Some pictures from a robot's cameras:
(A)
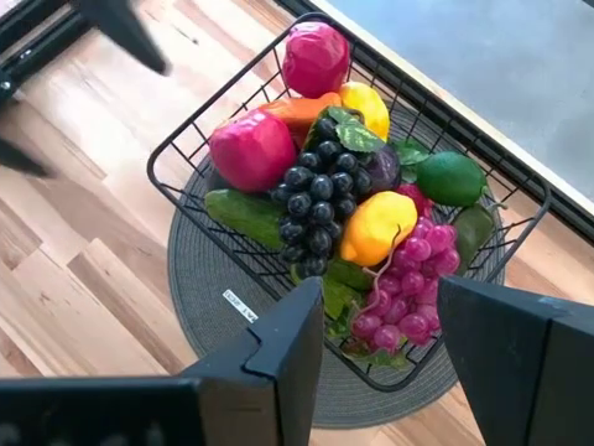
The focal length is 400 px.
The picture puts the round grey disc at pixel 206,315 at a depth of 426 mm.
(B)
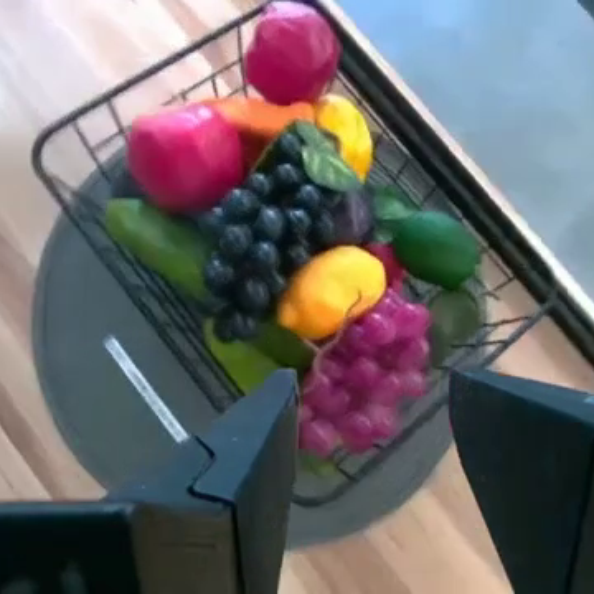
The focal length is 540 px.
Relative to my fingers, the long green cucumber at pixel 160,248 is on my left.
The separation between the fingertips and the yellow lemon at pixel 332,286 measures 202 mm.
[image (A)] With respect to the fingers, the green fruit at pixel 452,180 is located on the right.
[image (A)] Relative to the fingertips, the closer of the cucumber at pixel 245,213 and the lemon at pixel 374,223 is the lemon.
